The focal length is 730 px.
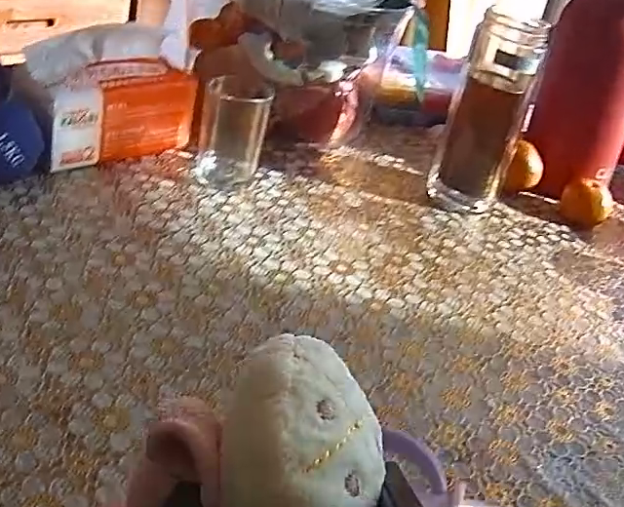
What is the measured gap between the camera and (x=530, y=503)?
362 mm

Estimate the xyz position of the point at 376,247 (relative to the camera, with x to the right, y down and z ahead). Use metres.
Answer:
(0.049, -0.005, 0.550)

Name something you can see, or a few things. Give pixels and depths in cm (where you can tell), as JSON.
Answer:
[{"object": "pale yellow plush toy", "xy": [301, 497], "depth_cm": 11.5}, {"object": "red flask", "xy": [592, 68], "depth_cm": 64.1}, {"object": "empty glass", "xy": [233, 132]}, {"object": "orange tissue box", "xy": [114, 107], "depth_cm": 54.8}, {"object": "lilac handle", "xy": [421, 463]}, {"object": "desk", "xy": [7, 341], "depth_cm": 38.5}]

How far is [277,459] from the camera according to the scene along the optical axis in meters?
0.118

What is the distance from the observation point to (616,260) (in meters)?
0.623

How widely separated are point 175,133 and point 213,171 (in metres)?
0.056

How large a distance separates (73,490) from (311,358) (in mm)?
231

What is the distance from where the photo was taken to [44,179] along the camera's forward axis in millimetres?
539

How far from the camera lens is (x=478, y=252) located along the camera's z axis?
57.8 centimetres

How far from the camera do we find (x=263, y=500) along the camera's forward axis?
0.116 m

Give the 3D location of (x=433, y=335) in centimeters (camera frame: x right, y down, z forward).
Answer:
(7.9, 5.3, 47.0)

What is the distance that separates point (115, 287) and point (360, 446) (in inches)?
13.70

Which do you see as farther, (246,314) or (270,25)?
(270,25)

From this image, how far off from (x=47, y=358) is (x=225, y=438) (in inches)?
11.40

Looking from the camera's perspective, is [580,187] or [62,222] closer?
[62,222]

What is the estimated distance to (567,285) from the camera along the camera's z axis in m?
0.564

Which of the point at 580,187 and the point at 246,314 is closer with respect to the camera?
the point at 246,314

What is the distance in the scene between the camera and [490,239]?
1.971ft
